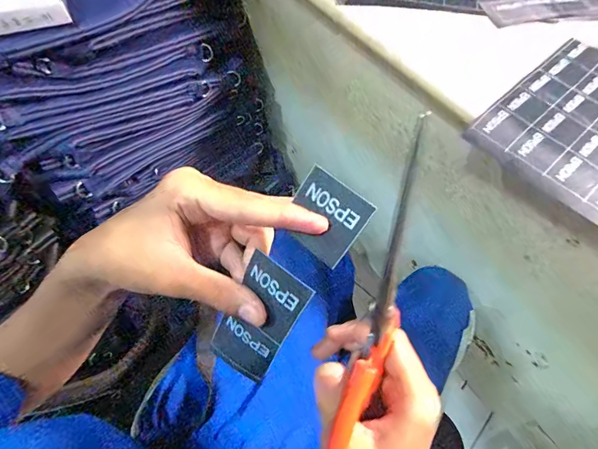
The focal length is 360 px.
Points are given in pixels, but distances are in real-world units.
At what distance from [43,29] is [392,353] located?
0.55 m

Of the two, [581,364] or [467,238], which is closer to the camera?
[581,364]

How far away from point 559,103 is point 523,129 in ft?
0.19

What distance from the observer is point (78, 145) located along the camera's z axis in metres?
0.55

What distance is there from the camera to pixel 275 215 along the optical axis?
190 millimetres

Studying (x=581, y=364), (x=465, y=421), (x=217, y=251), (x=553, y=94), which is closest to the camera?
(x=217, y=251)

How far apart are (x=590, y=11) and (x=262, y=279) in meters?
0.53

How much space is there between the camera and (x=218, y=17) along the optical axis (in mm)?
626

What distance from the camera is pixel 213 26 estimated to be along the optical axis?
0.62 metres

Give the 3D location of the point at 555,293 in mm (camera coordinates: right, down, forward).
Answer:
(431, 117, 574)

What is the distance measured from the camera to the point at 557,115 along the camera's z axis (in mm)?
355

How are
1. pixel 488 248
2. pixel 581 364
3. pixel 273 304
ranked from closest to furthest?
pixel 273 304, pixel 581 364, pixel 488 248

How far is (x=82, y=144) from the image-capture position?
547 millimetres

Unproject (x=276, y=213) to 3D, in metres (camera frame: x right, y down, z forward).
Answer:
(-0.011, -0.005, 0.190)

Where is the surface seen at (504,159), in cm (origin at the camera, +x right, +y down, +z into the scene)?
(20.2, -6.2, 34.6)

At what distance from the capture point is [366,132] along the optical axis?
754 mm

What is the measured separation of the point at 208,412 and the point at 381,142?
59.5 centimetres

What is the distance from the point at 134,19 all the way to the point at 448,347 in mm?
665

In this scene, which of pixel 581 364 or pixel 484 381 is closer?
pixel 581 364

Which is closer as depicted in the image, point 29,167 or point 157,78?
point 29,167

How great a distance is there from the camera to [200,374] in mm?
420

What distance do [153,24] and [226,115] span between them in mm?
173

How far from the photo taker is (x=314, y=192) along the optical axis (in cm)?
19.4
